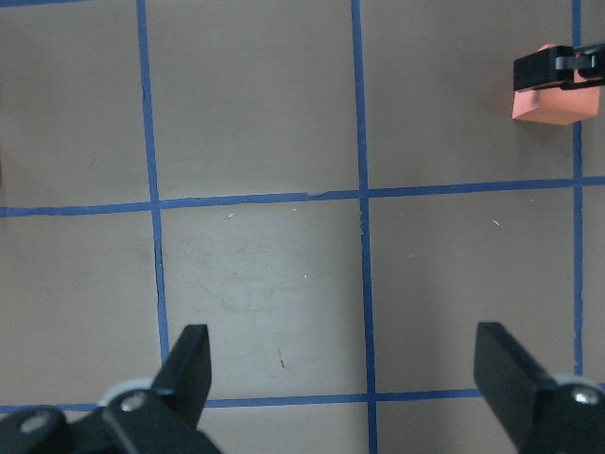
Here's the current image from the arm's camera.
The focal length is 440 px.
Prompt: Quick check: fingertips to the orange block, along the approach axis, how far? Reply in plain English.
Response: Approximately 0.299 m.

Prompt: Side of the orange block with respect to the end effector: left or right? Reply in plain English.
Response: Right, I think.

Prompt: How far should the fingers shift up or down, in the wrist frame, to be in line with the orange block? Reply in plain English.
Response: Nudge it 0.096 m up.

